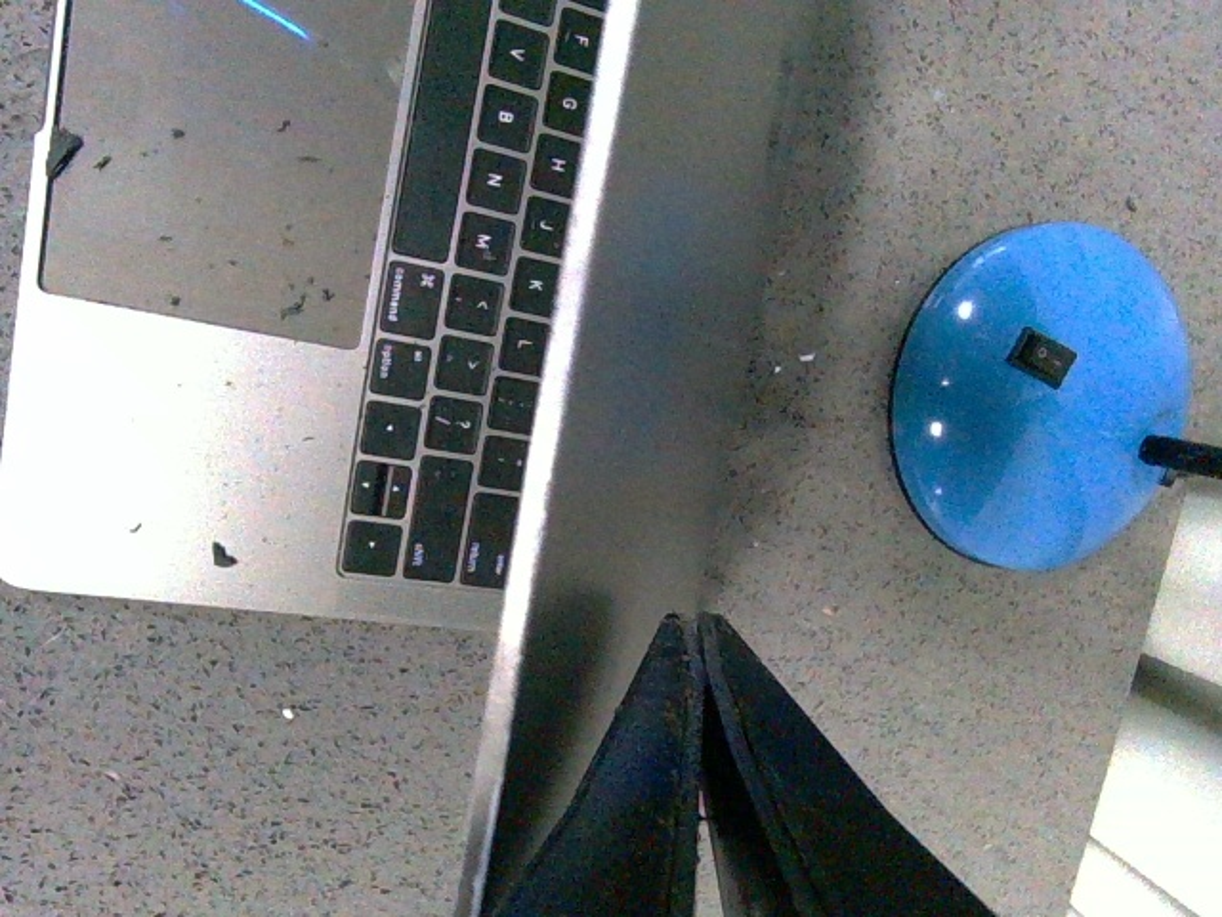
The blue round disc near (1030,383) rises 4 cm from the table.
